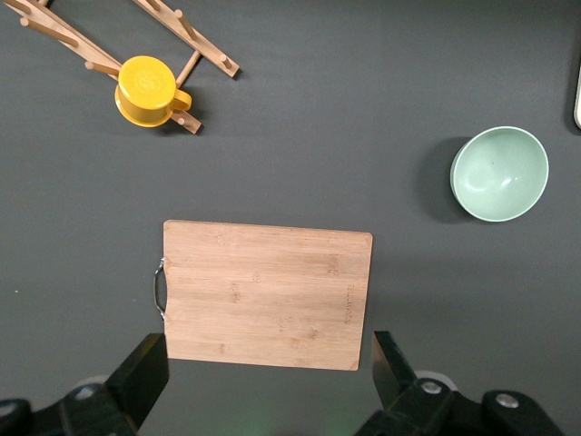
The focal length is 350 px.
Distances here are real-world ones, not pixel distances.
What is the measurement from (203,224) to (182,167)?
9.6cm

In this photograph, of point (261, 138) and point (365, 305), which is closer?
point (261, 138)

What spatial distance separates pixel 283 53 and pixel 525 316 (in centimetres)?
58.5

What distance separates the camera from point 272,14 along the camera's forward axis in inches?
20.20

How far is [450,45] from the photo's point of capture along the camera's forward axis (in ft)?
1.701

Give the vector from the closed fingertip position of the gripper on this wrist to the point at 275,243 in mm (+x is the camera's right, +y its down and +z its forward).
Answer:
(-18, -27, 399)

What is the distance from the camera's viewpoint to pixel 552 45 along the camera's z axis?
51.7 cm

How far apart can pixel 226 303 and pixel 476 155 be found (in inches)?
18.08

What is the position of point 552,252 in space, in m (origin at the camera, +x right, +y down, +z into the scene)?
(0.425, 0.049, 0.572)

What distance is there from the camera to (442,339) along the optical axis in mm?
601

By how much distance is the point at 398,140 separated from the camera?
21.40 inches

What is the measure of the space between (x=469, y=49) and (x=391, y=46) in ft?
0.383

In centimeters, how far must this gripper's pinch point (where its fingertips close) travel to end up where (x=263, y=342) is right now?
45.5

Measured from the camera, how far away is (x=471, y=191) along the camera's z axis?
54.5 centimetres

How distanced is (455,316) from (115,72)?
64.0 centimetres

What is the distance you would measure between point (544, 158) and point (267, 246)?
42.5 centimetres

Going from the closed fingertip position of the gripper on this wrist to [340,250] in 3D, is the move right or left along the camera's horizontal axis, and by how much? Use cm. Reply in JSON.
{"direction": "right", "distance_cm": 8.6}

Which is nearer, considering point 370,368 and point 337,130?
point 337,130

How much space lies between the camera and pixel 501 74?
0.525m

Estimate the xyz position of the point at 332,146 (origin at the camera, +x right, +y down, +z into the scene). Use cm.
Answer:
(6.1, -11.7, 54.6)

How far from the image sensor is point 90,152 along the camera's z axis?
55.1cm

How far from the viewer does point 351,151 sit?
1.796 ft

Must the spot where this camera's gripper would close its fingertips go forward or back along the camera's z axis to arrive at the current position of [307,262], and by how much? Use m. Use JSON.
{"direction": "forward", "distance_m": 0.403}

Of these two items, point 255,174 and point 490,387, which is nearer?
point 255,174

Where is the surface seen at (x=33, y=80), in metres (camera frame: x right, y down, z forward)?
(-0.396, -0.216, 0.532)
